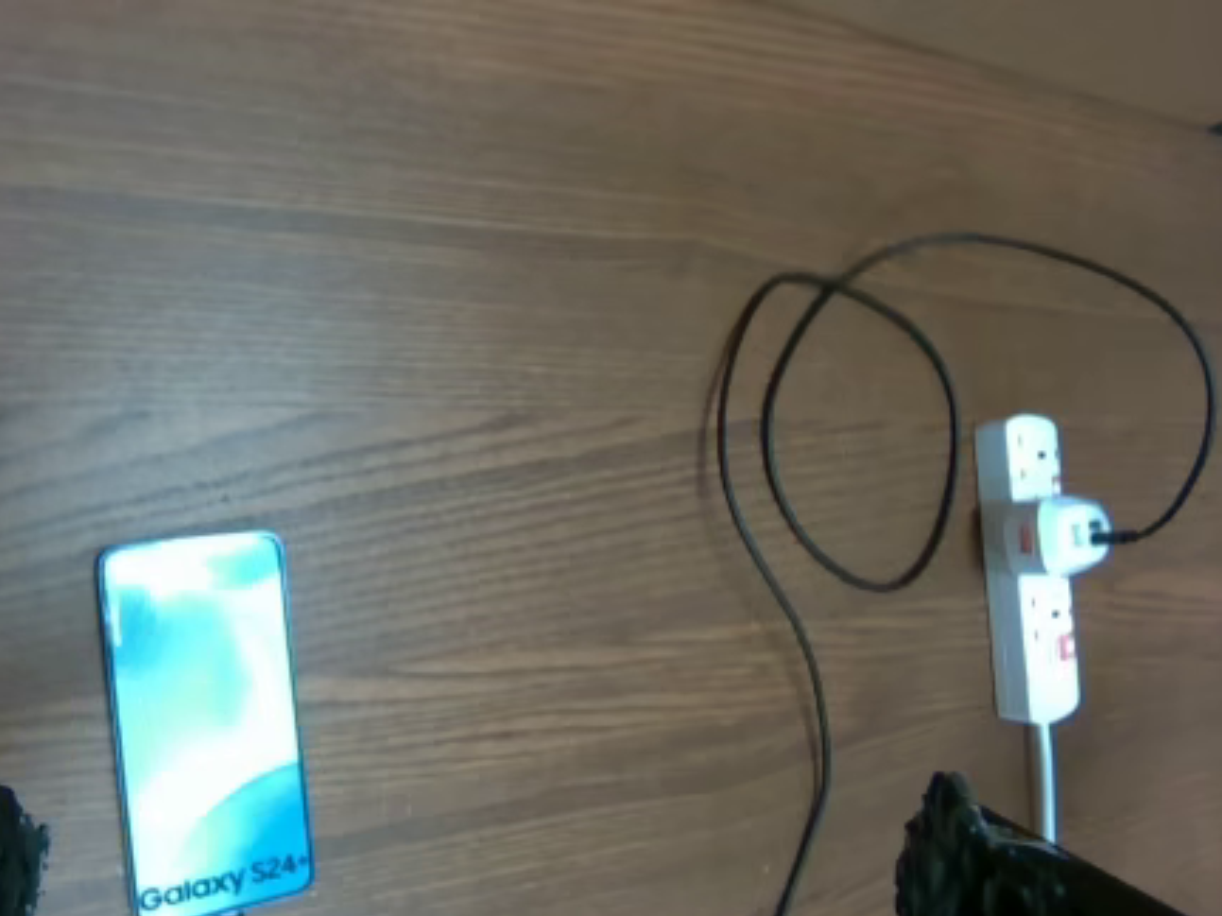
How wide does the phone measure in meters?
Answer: 0.073 m.
